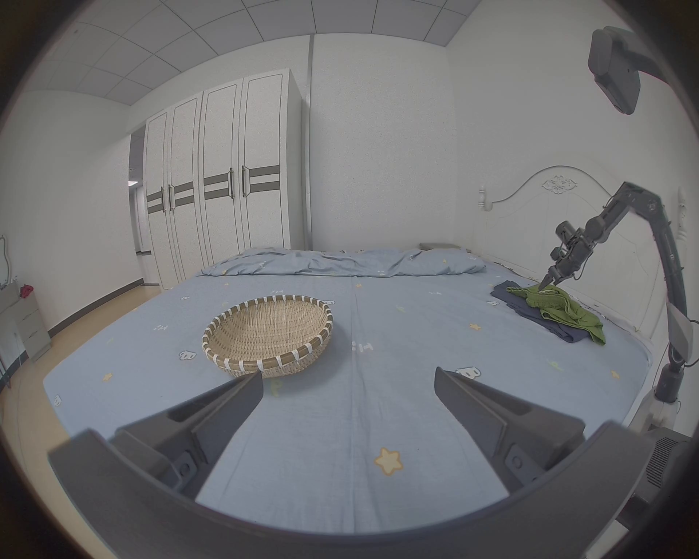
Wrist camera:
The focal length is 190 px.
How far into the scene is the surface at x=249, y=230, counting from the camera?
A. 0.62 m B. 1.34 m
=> B
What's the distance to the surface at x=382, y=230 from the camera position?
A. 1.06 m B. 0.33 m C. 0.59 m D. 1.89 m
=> D
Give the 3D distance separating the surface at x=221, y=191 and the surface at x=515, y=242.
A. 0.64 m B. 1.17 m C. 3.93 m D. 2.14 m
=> D
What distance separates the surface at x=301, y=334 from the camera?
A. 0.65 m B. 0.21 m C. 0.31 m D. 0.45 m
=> D
